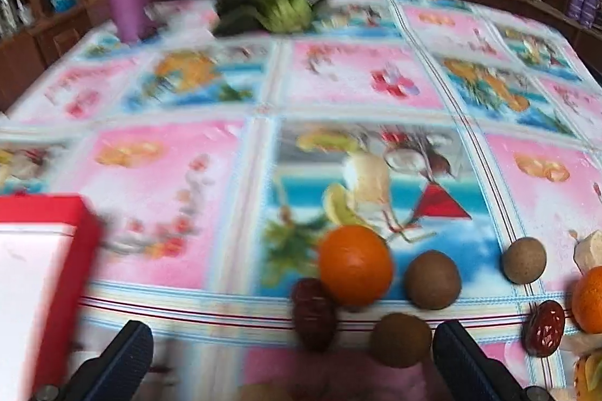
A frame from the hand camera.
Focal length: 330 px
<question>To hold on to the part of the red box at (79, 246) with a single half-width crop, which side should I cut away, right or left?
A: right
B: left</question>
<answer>A</answer>
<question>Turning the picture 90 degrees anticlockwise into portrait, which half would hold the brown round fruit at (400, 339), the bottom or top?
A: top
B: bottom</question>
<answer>A</answer>
